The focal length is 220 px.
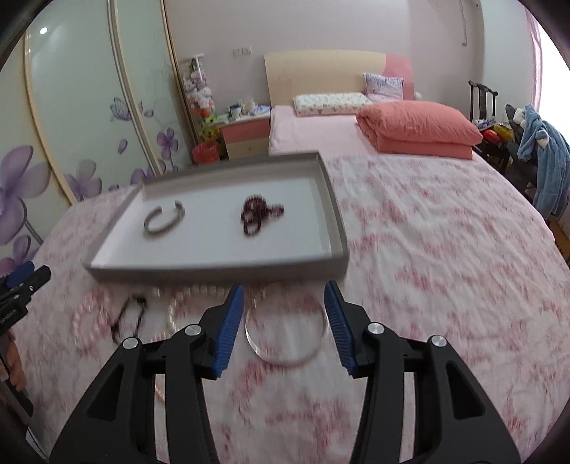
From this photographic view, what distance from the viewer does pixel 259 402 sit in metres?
0.12

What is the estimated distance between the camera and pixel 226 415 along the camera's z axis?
0.12m

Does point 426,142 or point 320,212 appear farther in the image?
point 426,142

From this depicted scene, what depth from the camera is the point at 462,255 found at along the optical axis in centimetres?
18.5

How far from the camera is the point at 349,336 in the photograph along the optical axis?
0.07 m

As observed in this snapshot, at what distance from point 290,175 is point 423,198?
0.20 metres

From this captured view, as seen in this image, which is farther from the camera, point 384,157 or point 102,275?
point 384,157

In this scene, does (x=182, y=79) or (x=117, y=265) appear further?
(x=182, y=79)

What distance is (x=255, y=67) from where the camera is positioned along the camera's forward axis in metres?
1.67

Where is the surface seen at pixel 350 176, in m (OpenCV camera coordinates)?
(0.101, -0.083, 0.318)

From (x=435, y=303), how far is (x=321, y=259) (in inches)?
4.60

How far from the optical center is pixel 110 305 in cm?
19.1

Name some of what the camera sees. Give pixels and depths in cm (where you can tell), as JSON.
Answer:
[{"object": "silver open cuff", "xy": [164, 218], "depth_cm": 29.7}, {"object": "thin clear bangle", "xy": [285, 325]}, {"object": "pale pearl strand", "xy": [172, 313]}, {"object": "pink beaded bracelet", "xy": [86, 321]}, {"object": "dark red bead string", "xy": [260, 213]}]

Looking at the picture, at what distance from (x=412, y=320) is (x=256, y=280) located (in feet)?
0.47

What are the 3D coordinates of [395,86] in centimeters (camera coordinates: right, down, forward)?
(106.8, -139.1, 157.9)

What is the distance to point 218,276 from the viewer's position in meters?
0.19

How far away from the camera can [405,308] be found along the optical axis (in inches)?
6.34

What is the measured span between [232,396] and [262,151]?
2.00 m
